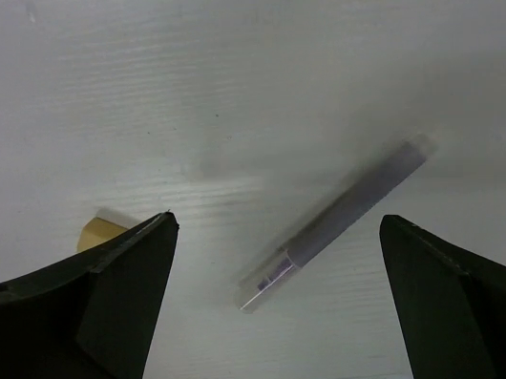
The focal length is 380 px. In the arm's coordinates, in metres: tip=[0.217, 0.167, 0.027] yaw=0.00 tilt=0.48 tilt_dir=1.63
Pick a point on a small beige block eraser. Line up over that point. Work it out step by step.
Small beige block eraser: at (98, 231)
Spot straight below the gripper: (279, 192)
Gap right in the picture ≈ -0.085 m
Gap up in the picture ≈ -0.017 m
Picture right, in the arm's axes = (cos(yaw), sin(yaw)) = (cos(0.00), sin(0.00)) = (1.000, 0.000)
Picture up, in the arm's axes = (-sin(yaw), cos(yaw)) = (0.000, 1.000)
Move = gap right * picture right + gap up * picture up = -0.085 * (1.000, 0.000) + (-0.017) * (0.000, 1.000) = (-0.085, -0.017) m
New position = tip + move = (0.217, 0.167) + (-0.085, -0.017) = (0.132, 0.150) m
Distance to move = sqrt((-0.085)^2 + (-0.017)^2) = 0.087 m
Lined up before moving (within 0.02 m)? 0.087 >= 0.02, so no
